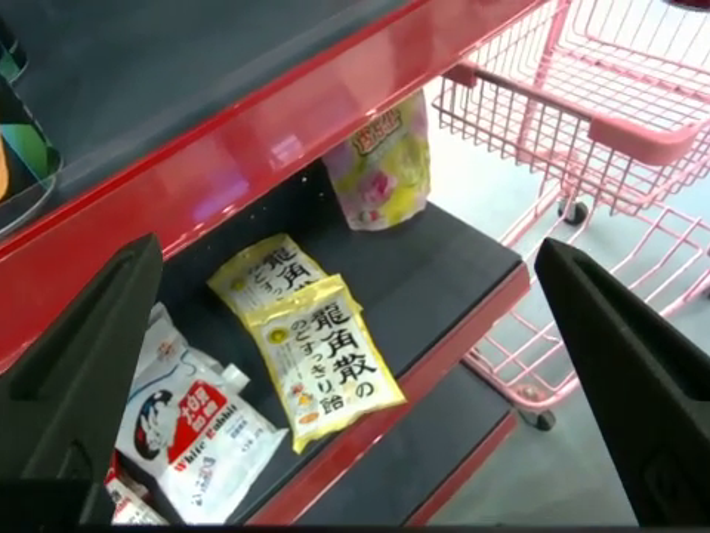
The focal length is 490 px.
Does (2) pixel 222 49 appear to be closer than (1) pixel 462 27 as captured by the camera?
Yes

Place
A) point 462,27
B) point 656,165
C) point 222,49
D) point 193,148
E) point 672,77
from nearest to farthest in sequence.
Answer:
point 193,148 → point 222,49 → point 462,27 → point 656,165 → point 672,77

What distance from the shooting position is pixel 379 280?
0.672 metres

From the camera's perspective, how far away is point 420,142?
0.700m

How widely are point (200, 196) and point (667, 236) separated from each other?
1.377 meters

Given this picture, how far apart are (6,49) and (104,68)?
0.193 feet

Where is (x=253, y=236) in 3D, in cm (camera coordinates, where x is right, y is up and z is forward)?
(-14.9, 4.4, 70.9)

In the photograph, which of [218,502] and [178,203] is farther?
[218,502]

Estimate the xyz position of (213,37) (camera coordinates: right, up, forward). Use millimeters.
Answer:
(-73, 117, 247)

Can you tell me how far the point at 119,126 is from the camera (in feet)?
0.666

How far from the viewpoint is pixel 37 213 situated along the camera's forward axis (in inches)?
7.04

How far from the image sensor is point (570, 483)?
0.961m

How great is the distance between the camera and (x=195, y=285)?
2.216ft

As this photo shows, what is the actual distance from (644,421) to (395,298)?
22.17 inches

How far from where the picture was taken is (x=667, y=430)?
8.4cm

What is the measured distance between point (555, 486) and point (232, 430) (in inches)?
28.16

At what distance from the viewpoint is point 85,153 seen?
0.637ft

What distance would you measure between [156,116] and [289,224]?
0.537m

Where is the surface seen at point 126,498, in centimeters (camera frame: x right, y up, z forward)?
(-23.2, -23.5, 47.5)

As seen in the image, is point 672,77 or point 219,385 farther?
point 672,77

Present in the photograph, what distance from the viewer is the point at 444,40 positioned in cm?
27.3

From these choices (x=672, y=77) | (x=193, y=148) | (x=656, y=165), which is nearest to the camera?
(x=193, y=148)

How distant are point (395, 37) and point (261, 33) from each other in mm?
68
